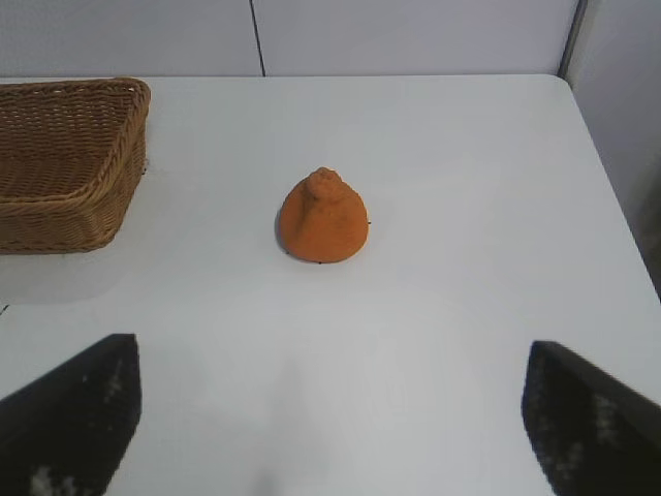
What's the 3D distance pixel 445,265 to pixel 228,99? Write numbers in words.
Three hundred seventy-five millimetres

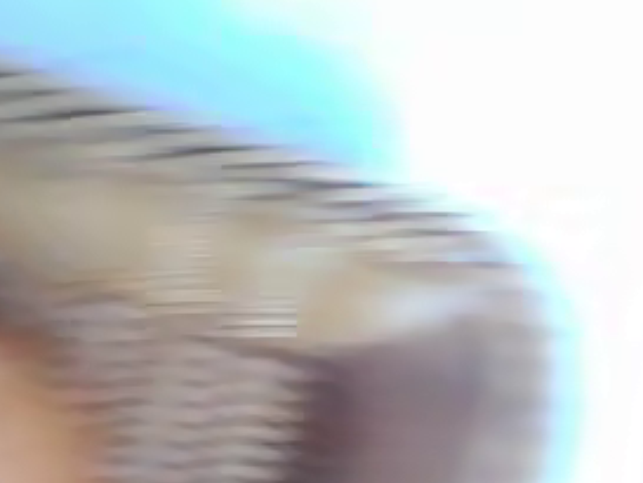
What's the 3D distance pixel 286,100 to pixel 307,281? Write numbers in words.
Sixty-two millimetres

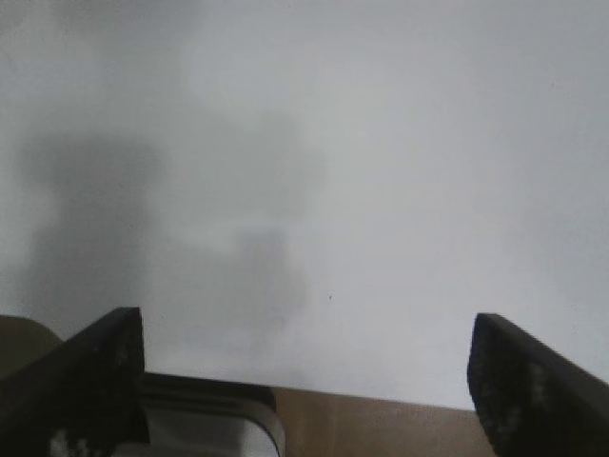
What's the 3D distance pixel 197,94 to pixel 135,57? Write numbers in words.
Seventy-five millimetres

